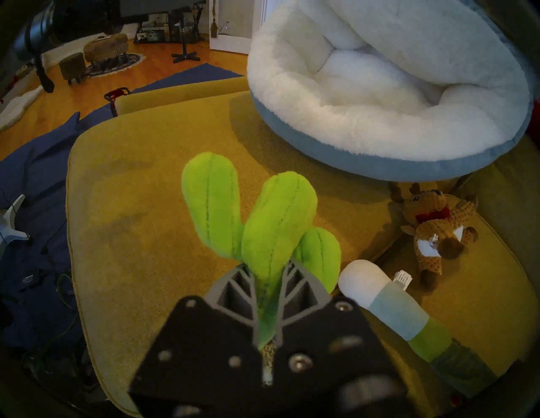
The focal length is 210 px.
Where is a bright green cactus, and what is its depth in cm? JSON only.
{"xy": [278, 231], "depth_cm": 9.9}
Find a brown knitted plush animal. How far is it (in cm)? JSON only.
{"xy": [439, 229], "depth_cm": 23.7}
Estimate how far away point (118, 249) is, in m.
0.239
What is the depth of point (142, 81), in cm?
207.2
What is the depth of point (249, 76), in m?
0.366
